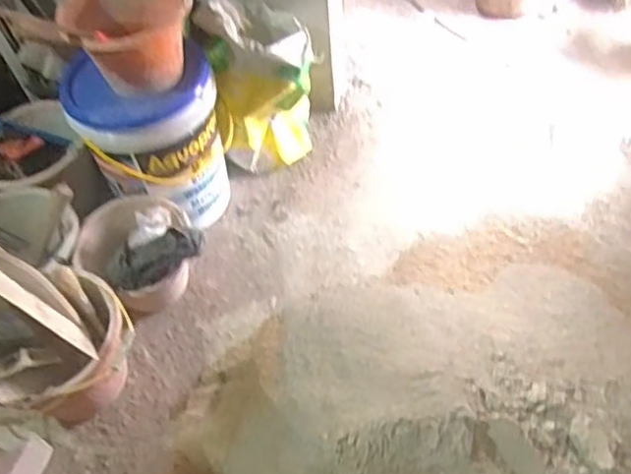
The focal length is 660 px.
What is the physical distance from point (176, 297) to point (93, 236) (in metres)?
0.22

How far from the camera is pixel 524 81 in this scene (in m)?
1.84

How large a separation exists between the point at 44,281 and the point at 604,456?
992 millimetres

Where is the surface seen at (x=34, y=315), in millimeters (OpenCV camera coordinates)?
(-474, 132, 1114)

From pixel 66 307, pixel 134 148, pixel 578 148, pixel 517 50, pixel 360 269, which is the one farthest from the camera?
pixel 517 50

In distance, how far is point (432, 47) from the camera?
1924 millimetres

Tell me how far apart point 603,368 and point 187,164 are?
3.011 feet

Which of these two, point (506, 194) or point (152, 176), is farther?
point (506, 194)

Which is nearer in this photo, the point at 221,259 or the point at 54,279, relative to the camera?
the point at 54,279

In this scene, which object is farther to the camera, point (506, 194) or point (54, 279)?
point (506, 194)

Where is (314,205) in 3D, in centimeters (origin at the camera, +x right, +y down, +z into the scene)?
(-0.4, -7.8, 162.4)

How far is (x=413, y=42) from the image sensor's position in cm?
192.9

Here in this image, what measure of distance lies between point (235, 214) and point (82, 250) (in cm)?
37.6

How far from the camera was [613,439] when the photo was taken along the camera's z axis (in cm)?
107.3

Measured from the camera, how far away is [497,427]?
40.91 inches

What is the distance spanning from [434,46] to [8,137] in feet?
3.84

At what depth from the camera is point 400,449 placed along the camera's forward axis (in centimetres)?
102.6

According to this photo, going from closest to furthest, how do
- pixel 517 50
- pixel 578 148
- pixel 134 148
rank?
pixel 134 148
pixel 578 148
pixel 517 50

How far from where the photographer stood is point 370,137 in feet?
5.77

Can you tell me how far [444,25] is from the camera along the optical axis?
1.97m

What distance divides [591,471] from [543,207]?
0.70m

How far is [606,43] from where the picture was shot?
188.9 centimetres

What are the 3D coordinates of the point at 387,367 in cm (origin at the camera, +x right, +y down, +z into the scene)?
(12.9, 23.3, 118.1)
